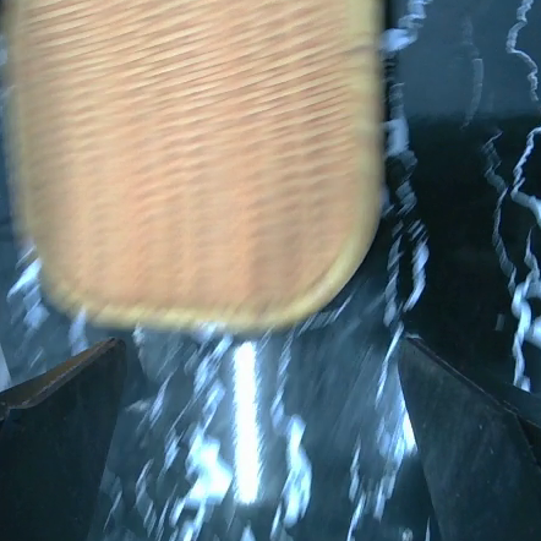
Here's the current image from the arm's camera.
Prompt: Would a 3 inches advance of the TCP along its approach vector fall short of the tall tan woven plate near <195, 129>?
A. No
B. Yes
Response: B.

Prompt: does the gripper's pointing line pass within 2 inches of the tall tan woven plate near <195, 129>
A. No
B. Yes
Response: B.

